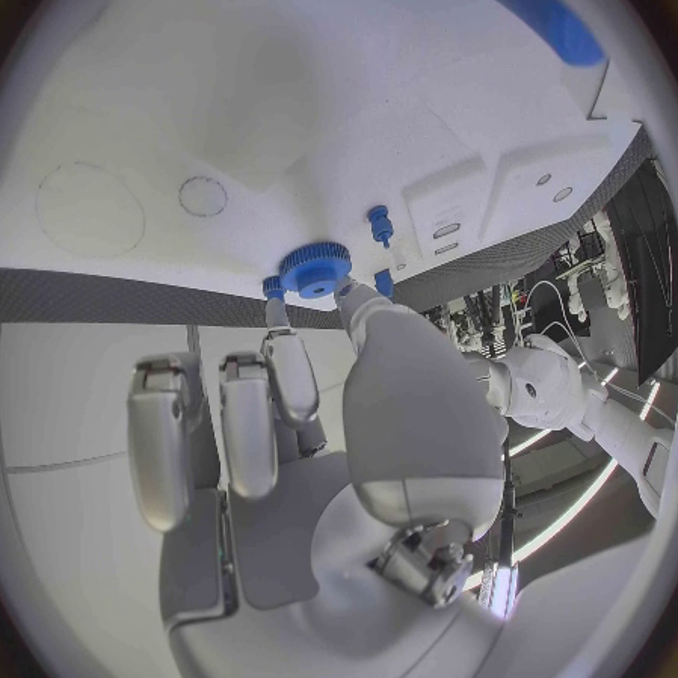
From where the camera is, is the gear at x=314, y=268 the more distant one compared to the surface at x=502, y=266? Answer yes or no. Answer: no
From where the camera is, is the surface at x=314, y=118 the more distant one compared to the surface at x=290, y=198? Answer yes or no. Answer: no
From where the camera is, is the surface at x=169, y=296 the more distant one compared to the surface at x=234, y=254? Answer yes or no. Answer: yes
